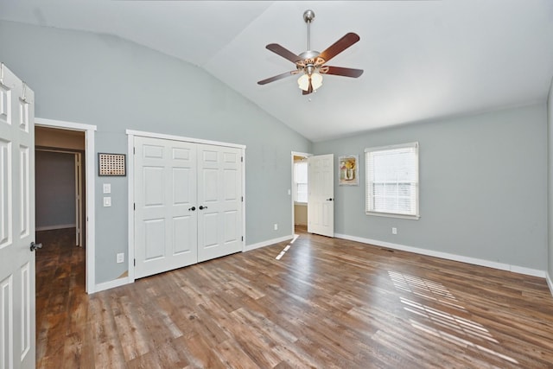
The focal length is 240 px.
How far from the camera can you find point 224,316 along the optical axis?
2.41 m

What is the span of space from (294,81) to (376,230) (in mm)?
3397

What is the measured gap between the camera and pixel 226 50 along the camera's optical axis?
3.48 meters

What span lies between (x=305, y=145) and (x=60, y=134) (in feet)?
17.9

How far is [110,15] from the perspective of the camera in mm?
2715

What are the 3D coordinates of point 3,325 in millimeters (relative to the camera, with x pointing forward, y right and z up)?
(1284, -1486, -768)

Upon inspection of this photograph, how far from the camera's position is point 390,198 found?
4.77 m

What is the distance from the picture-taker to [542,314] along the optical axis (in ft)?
7.87

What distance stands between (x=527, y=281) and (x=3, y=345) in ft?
17.2

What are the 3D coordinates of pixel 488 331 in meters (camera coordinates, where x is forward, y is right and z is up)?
(2.13, 1.92, -1.33)

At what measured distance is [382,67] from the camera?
314cm

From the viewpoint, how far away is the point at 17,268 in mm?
1438

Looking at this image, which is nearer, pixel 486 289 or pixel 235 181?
pixel 486 289

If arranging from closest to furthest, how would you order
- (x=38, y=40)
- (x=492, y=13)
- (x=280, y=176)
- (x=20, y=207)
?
(x=20, y=207) < (x=492, y=13) < (x=38, y=40) < (x=280, y=176)

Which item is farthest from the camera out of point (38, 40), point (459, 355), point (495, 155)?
point (495, 155)

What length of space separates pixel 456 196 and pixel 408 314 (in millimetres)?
2585

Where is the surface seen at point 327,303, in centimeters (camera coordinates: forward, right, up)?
(263, 57, -133)

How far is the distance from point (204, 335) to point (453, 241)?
417 cm

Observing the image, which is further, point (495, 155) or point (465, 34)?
point (495, 155)

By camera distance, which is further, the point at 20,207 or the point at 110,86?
the point at 110,86

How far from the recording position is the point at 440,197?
4.17 metres

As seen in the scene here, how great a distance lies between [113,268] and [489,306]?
14.8 ft

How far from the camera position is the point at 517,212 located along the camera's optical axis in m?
3.49
